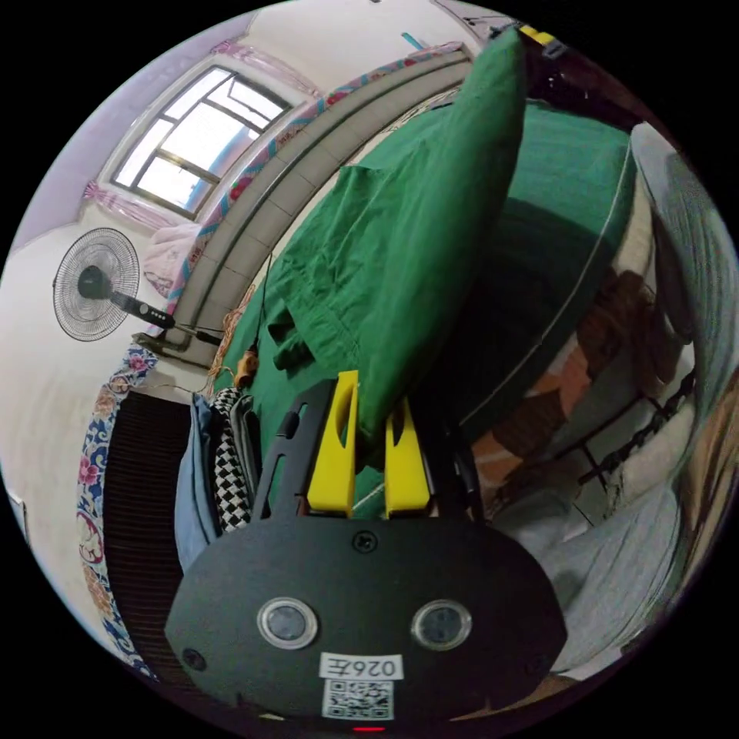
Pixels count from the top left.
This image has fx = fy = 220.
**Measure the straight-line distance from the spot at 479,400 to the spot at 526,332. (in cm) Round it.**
About 8cm.

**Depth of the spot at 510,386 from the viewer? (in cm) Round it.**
About 17cm.

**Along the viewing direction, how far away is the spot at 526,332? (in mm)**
About 172mm.

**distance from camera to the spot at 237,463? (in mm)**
About 333mm.

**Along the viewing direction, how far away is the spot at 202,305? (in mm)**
About 1049mm.

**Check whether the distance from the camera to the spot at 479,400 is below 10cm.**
No.

